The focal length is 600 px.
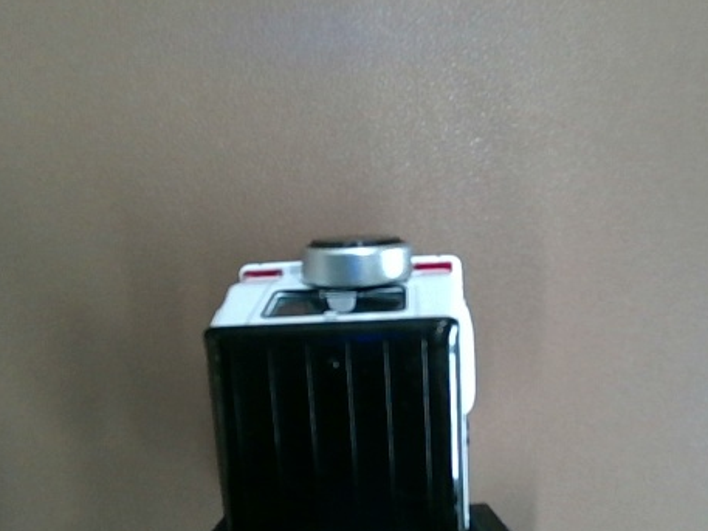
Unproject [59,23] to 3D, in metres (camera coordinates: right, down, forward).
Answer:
(-0.067, -0.055, 0.147)

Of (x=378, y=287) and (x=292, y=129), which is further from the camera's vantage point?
(x=292, y=129)

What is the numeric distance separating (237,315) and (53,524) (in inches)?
3.77

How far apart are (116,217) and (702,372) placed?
0.16 m

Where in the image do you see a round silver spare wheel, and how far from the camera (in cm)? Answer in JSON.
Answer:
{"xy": [357, 260], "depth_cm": 11.3}

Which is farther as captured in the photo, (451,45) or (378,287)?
(451,45)

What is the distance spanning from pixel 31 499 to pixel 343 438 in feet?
0.33

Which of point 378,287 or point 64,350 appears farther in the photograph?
point 64,350

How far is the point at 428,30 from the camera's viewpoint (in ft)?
0.49

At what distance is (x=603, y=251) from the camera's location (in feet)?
0.52

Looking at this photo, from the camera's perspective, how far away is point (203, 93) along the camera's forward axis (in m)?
0.15

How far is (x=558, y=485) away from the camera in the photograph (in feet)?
0.54

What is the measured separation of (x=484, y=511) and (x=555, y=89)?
10.8 cm

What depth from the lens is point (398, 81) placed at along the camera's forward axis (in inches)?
5.97

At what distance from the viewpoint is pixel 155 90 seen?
0.15 m

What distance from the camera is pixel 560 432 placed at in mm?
162

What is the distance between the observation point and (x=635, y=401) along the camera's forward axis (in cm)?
16.2

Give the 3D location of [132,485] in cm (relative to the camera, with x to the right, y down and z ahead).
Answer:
(-5.8, 5.8, 15.9)
